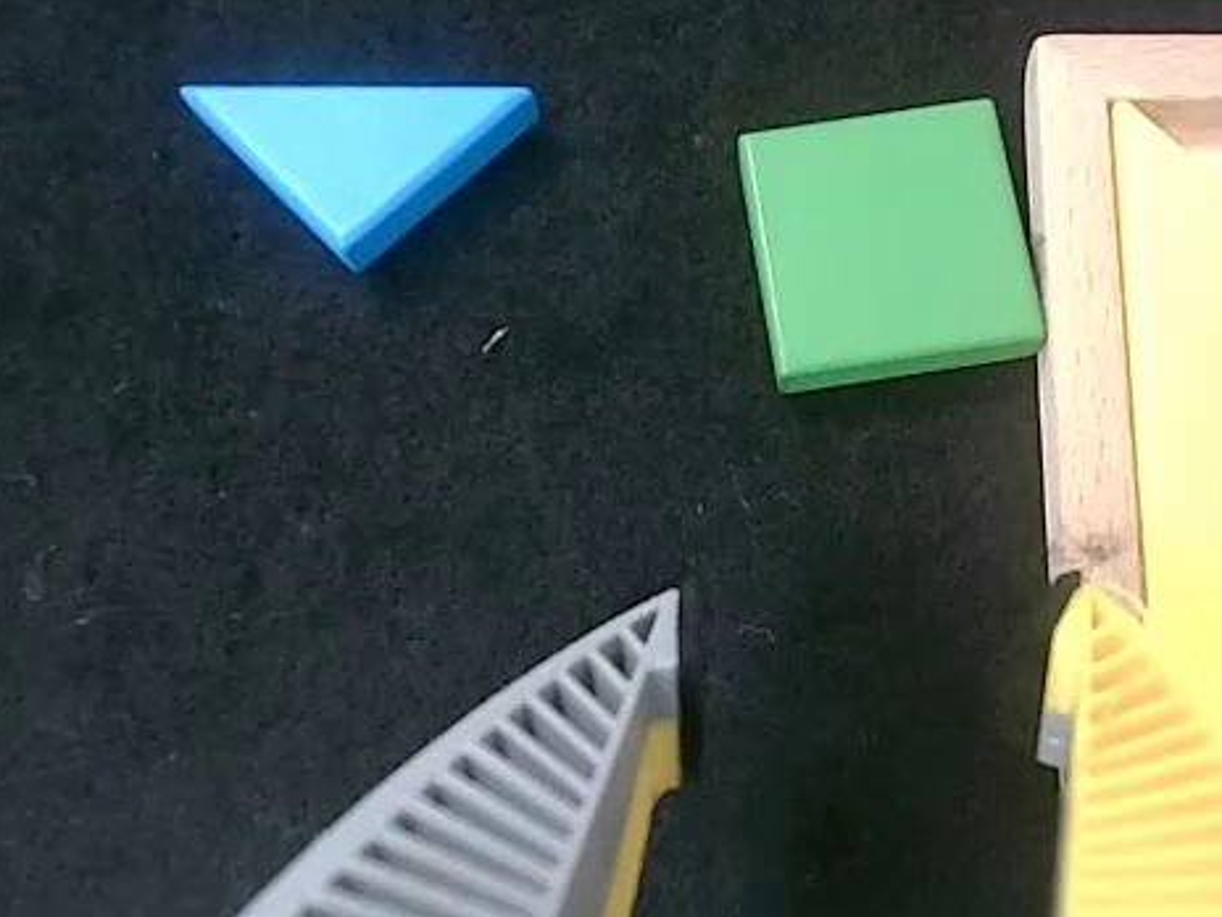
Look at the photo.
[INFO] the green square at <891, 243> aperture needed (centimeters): 3.5
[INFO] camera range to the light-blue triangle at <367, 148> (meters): 0.159
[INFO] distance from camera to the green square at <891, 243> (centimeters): 15.5
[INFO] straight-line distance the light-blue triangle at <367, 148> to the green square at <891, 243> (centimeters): 7.1
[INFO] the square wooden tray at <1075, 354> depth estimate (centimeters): 15.4
